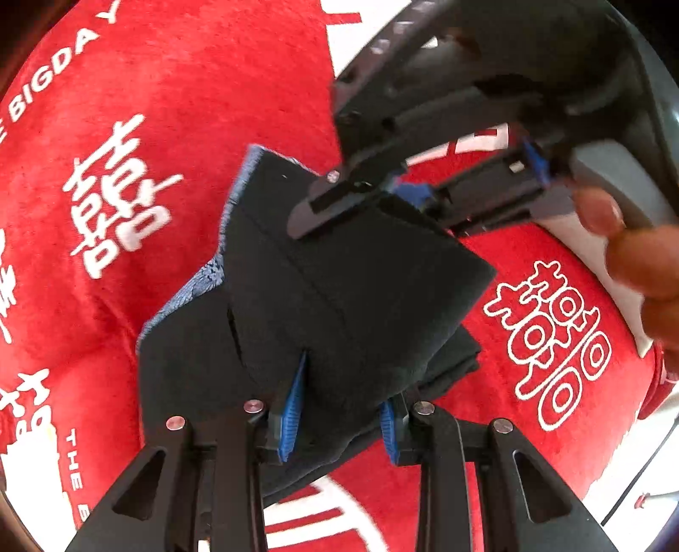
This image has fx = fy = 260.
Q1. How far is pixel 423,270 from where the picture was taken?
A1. The depth is 3.3 in.

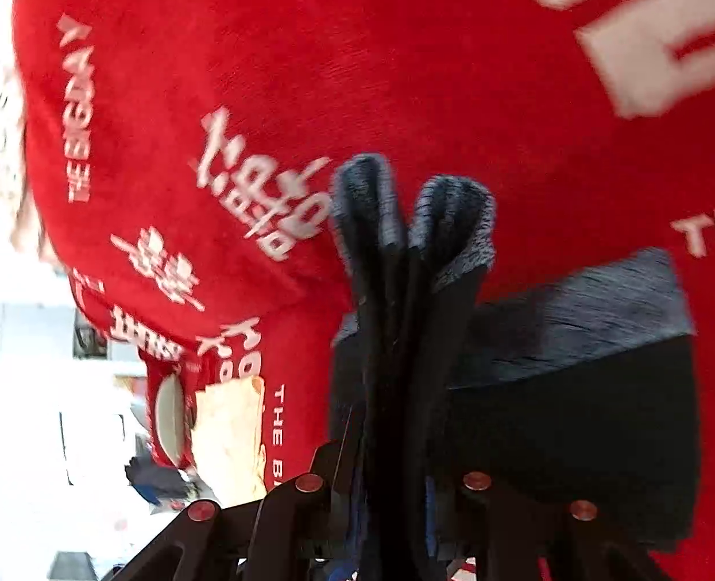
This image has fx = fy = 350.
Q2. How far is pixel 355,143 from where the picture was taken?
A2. The depth is 8.8 in.

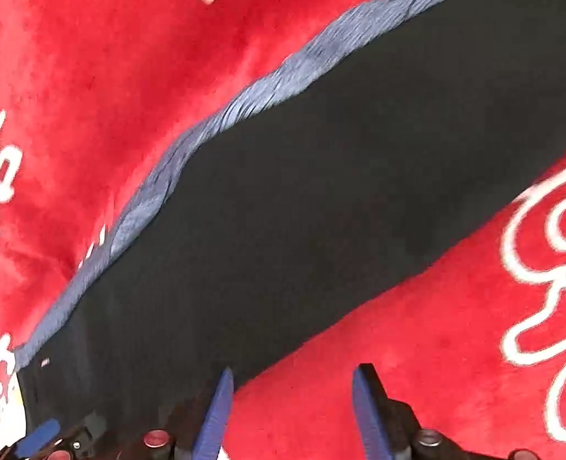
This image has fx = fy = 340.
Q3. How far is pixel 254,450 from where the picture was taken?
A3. The depth is 6.6 in.

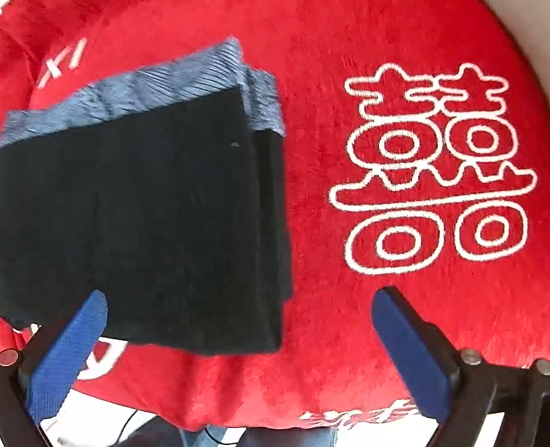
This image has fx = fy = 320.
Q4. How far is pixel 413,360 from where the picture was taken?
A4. The depth is 3.3 in.

